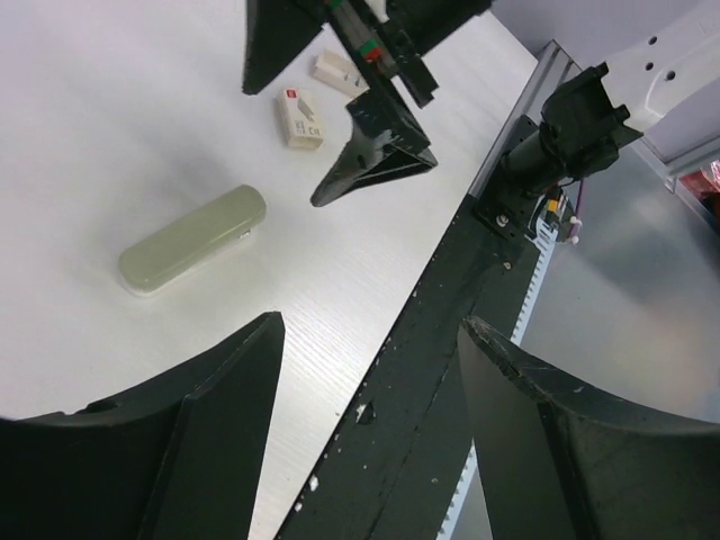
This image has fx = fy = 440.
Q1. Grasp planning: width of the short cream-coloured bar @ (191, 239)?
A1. approximately 3.1 centimeters

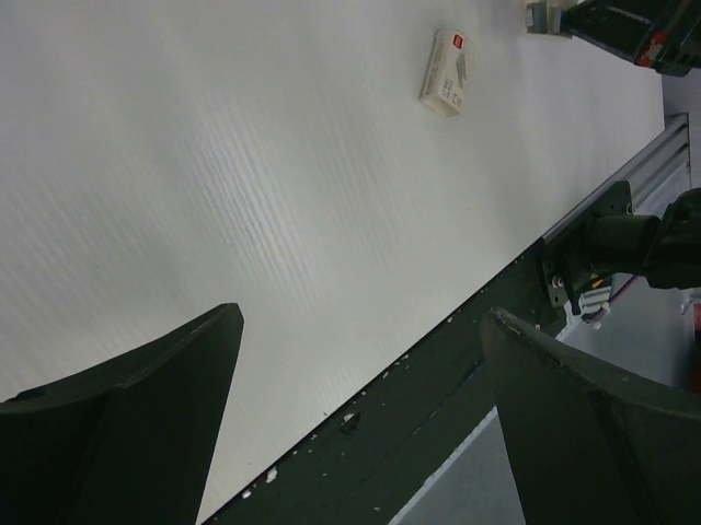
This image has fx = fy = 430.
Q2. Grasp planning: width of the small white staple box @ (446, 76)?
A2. approximately 3.0 centimeters

